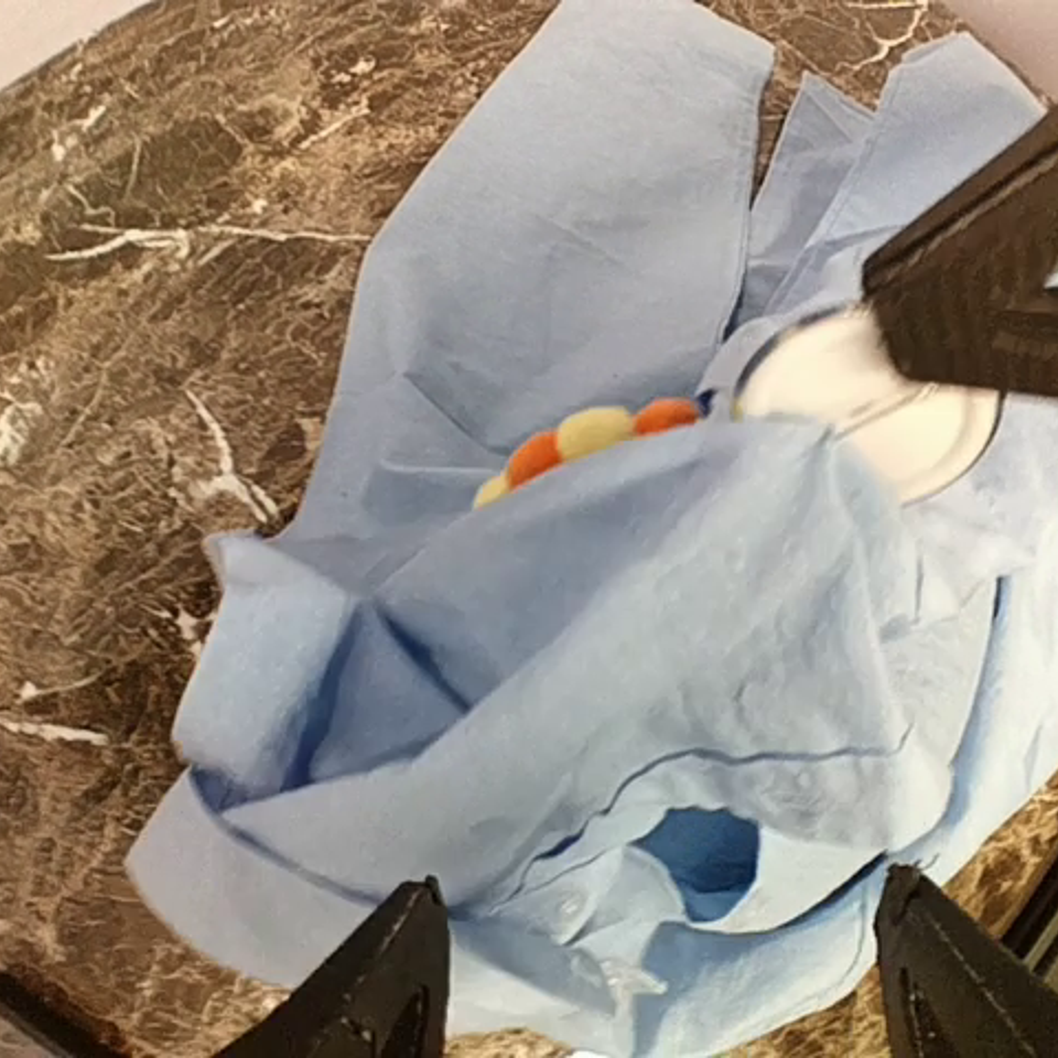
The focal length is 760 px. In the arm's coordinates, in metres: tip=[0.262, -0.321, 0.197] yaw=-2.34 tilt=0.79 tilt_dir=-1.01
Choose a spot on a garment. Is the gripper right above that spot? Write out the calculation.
Garment: at (653, 699)
Where the gripper would land: (530, 838)
Offset right in the image ~ 0.005 m
Offset up in the image ~ 0.034 m
Image right, in the arm's axes = (cos(yaw), sin(yaw)) = (cos(-2.34), sin(-2.34)) = (-0.696, -0.718)
Image up, in the arm's axes = (-sin(yaw), cos(yaw)) = (0.718, -0.696)
Move = offset right * image right + offset up * image up = 0.005 * (-0.696, -0.718) + 0.034 * (0.718, -0.696) = (0.021, -0.027) m
Goal = tip + move = (0.262, -0.321) + (0.021, -0.027) = (0.283, -0.348) m
Length of the move = sqrt(0.021**2 + (-0.027)**2) = 0.034 m
Lined up (within 0.02 m)? 0.034 >= 0.02, so no
